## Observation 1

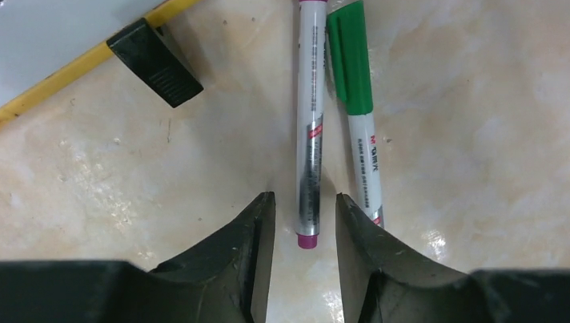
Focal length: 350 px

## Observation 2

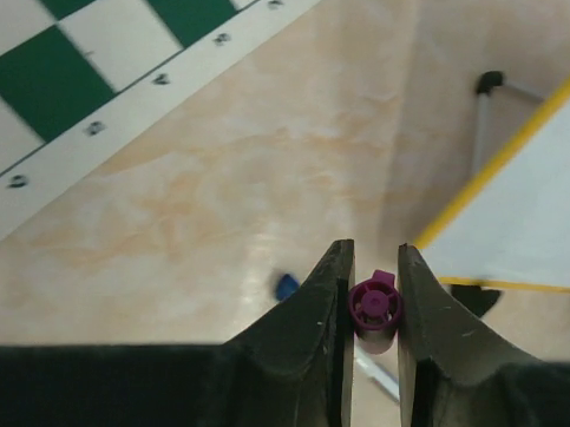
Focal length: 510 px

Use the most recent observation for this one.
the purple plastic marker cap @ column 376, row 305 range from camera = 4.6 inches
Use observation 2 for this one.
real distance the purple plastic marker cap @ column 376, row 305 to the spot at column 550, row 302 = 13.0 inches
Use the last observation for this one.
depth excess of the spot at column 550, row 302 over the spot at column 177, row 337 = 4.7 inches
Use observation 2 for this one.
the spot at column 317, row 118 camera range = 11.3 inches
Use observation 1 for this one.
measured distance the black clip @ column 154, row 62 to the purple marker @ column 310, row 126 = 2.4 inches
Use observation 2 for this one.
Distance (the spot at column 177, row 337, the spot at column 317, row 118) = 5.3 inches
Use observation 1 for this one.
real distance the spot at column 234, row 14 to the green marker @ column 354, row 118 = 2.4 inches
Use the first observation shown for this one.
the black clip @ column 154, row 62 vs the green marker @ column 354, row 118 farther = The green marker
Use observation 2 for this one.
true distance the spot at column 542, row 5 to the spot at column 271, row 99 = 9.6 inches
